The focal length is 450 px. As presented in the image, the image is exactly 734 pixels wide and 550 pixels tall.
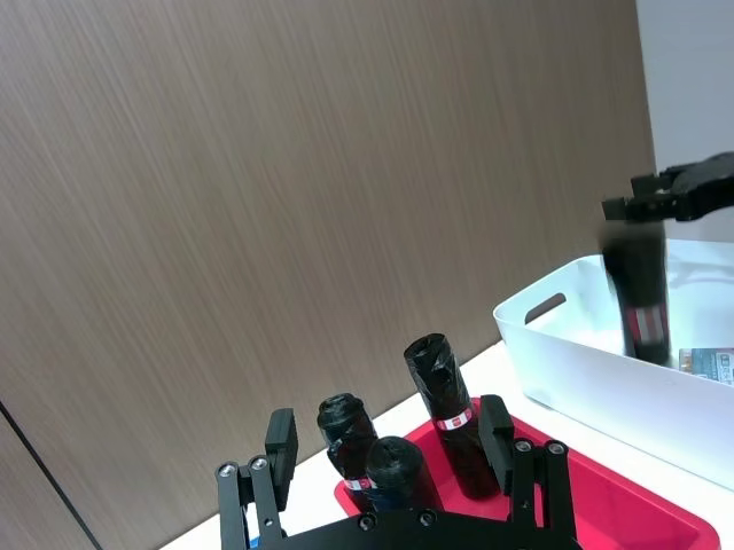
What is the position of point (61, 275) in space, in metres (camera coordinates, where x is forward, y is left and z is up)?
(0.435, 0.299, -0.006)

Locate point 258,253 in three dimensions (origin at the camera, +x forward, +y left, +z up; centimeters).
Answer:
(51.8, 12.6, 1.8)

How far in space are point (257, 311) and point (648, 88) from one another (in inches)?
29.16

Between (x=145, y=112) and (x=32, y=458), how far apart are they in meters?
0.360

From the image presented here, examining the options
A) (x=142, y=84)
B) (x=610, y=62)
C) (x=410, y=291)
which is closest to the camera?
(x=142, y=84)

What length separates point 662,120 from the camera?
2.488ft

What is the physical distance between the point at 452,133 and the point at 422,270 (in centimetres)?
19.1

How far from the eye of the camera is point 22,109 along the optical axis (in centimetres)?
40.7

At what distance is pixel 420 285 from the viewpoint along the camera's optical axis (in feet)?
2.036

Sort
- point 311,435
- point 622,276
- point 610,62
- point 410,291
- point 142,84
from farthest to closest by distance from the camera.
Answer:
1. point 610,62
2. point 410,291
3. point 311,435
4. point 142,84
5. point 622,276

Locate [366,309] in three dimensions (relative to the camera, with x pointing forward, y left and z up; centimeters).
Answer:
(58.9, 0.3, -5.3)

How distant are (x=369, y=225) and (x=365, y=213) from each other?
0.016 m

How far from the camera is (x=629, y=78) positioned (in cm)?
74.4

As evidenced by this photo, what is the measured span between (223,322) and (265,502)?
382mm

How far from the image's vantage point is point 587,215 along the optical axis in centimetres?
74.5

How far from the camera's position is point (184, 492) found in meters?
0.510

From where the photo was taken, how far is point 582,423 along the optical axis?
0.485m

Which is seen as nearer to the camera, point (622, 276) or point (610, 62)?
point (622, 276)

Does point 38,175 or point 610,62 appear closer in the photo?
point 38,175

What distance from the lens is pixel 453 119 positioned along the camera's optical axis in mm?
609

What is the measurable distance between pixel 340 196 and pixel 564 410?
0.357 m

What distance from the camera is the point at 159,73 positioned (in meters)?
0.451
